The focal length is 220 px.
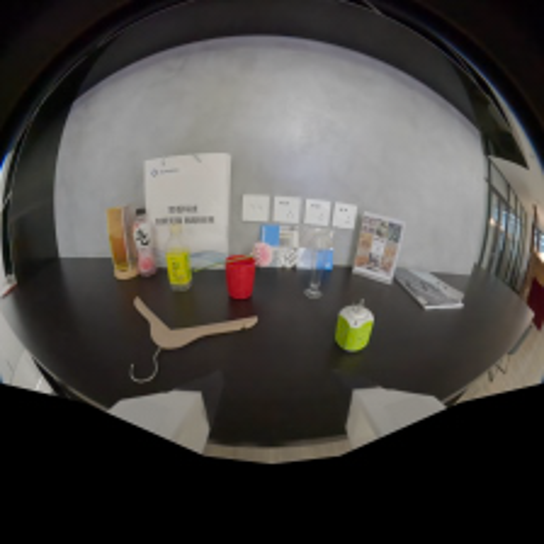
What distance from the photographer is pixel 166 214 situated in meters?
0.555

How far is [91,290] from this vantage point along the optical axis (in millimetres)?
461

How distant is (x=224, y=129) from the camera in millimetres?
552

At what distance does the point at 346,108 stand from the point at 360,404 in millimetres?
803

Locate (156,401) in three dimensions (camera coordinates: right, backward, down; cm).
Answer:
(-6.3, -8.6, 7.0)

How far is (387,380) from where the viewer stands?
28.9 centimetres

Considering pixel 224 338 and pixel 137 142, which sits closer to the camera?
pixel 224 338

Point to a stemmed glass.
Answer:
[314,275]

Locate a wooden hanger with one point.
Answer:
(185,333)

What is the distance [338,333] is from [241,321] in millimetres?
190

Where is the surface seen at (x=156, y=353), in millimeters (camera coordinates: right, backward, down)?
(-199, -308, 138)

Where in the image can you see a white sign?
(188,193)

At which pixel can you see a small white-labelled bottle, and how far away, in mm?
(144, 248), 530 mm

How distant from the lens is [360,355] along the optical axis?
34.8 centimetres

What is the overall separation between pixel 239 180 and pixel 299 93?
38.4cm

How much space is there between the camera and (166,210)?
549mm

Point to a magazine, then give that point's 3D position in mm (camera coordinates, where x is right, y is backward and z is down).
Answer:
[428,290], at (541, -585, 58)

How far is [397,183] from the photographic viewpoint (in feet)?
2.093

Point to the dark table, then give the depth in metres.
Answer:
(292, 365), 0.327 metres

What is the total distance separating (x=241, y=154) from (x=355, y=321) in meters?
0.576

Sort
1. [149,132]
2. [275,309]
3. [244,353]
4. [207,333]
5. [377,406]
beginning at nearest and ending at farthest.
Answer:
1. [377,406]
2. [244,353]
3. [207,333]
4. [275,309]
5. [149,132]

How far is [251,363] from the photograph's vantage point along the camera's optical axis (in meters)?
0.326

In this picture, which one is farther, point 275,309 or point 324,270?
point 324,270
